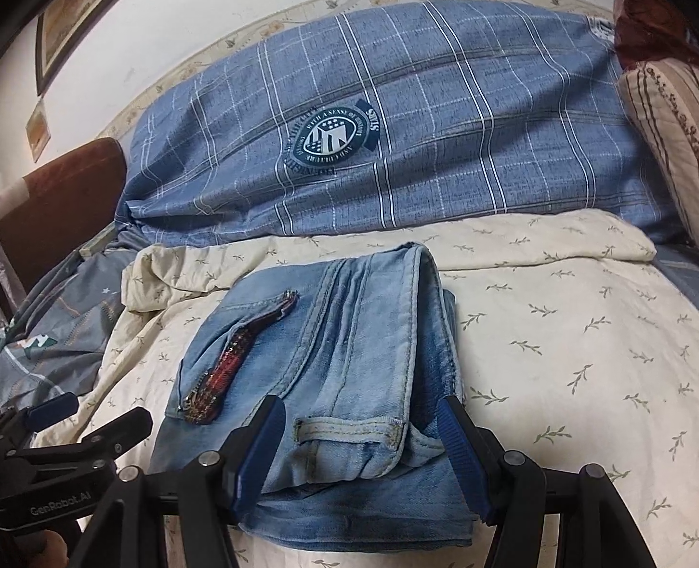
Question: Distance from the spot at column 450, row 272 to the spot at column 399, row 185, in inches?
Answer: Straight line: 6.7 in.

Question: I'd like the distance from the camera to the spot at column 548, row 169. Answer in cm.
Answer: Close to 33.2 cm.

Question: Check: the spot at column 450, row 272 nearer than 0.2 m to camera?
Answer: no

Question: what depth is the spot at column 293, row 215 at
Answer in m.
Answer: It's roughly 0.451 m from the lens.

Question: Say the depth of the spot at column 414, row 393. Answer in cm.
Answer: Its depth is about 13.8 cm.

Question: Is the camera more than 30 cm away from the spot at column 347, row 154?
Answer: yes

